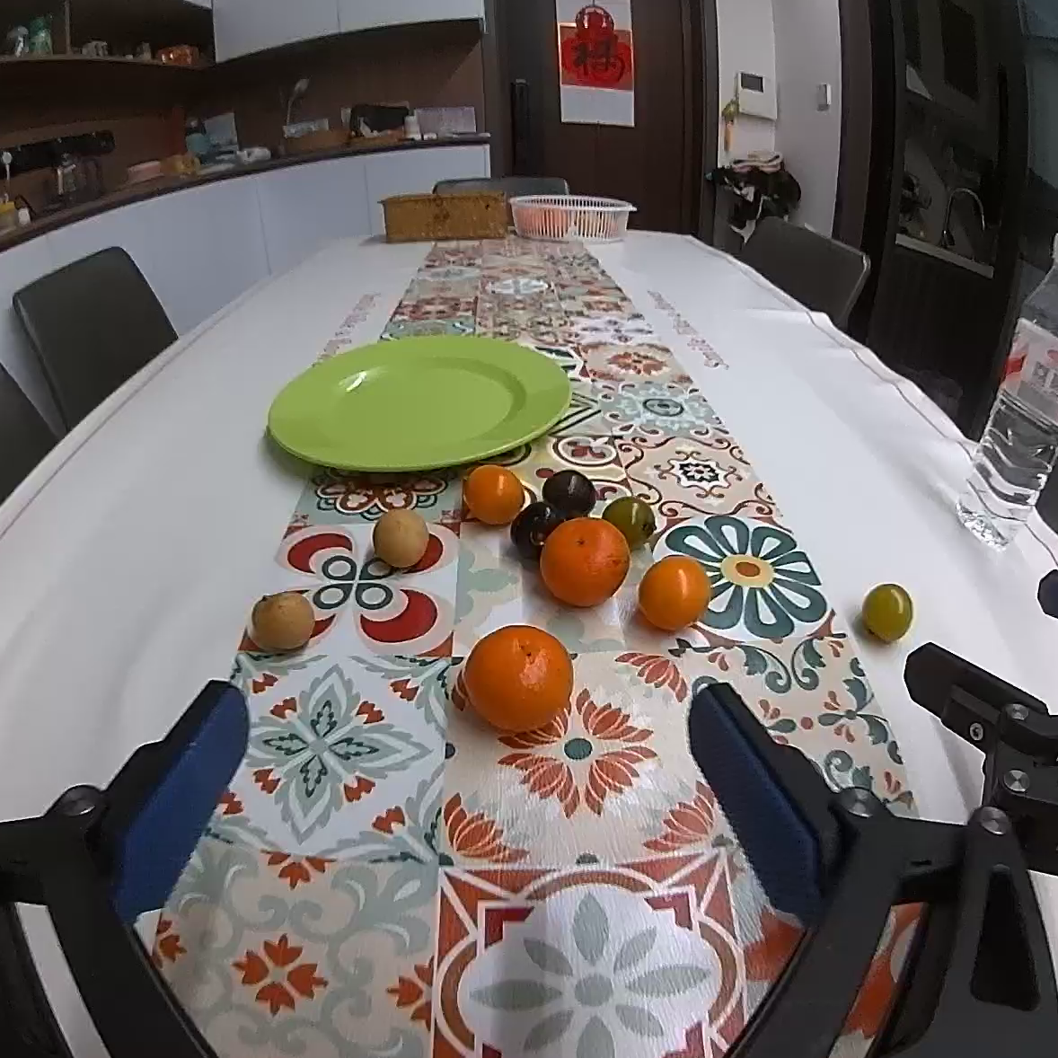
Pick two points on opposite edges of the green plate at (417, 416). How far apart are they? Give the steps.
Real span: about 22.1 cm
Edges: (267, 415), (571, 392)
Span in pixels = sqrt((571 - 267)^2 + (415 - 392)^2) = 305 px
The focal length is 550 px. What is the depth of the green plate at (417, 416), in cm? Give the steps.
Distance from the camera = focal length * real span / span in pixels = 550 * 22.1 / 305 = 39.9 cm
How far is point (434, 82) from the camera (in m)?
1.68
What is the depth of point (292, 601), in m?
0.23
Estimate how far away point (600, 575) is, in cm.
23.2
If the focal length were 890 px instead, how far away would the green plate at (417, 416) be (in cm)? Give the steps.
Distance from the camera = focal length * real span / span in pixels = 890 * 22.1 / 305 = 64.5 cm
